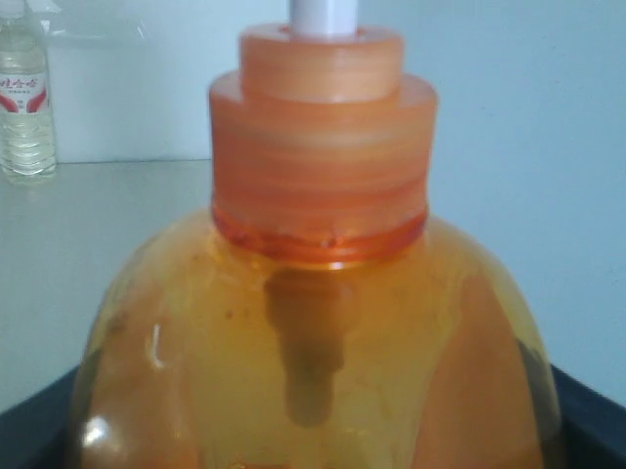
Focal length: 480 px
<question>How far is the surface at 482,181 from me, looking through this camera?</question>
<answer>51 centimetres from the camera.</answer>
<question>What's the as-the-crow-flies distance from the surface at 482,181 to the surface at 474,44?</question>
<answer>I get 14 centimetres.</answer>
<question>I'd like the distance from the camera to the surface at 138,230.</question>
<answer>Estimated at 61 centimetres.</answer>
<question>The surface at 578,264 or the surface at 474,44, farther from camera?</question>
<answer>The surface at 474,44 is further.</answer>
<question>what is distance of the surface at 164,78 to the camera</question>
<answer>It's roughly 68 centimetres from the lens.</answer>
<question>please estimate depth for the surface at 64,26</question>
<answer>60 centimetres or so.</answer>
